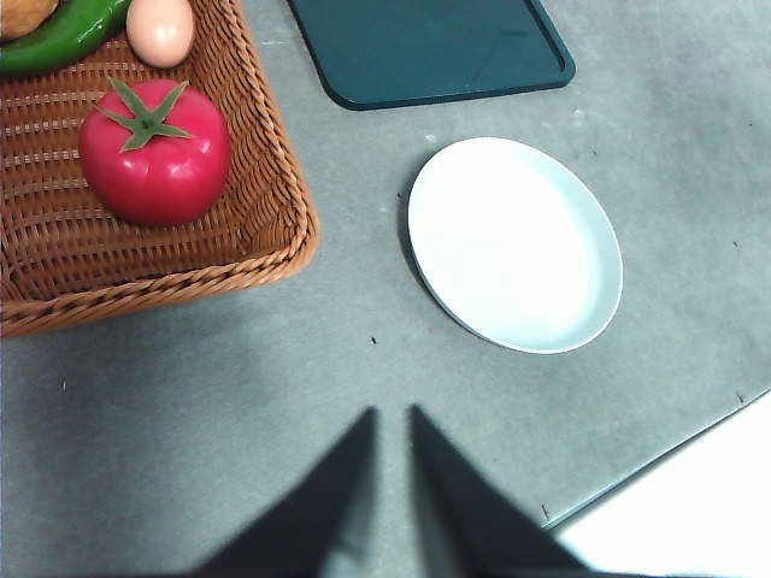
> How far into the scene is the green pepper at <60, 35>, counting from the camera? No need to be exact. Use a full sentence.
The range from the camera to the green pepper at <60, 35> is 34 centimeters.
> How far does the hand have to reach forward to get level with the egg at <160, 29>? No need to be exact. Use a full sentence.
Projected onto the approach axis, the distance from the fingertips to the egg at <160, 29> comes to 29 centimeters.
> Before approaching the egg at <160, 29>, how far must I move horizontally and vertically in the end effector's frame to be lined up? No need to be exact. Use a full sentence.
Aligning the claw with the egg at <160, 29> in the tool frame takes 15 centimeters to the left and 10 centimeters up.
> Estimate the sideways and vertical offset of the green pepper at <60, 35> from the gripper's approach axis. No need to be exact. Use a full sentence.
To line the gripper up with the green pepper at <60, 35> in its own frame, it should move 21 centimeters to the left and 10 centimeters up.
